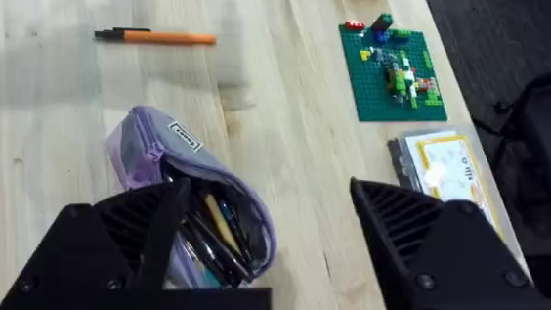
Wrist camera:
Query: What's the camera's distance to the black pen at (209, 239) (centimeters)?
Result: 36.5 cm.
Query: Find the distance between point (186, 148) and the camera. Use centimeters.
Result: 34.2 cm.
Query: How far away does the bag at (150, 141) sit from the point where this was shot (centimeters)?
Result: 31.7 cm.
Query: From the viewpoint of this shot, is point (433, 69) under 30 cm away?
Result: No.
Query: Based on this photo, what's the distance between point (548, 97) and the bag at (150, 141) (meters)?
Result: 1.600 m.
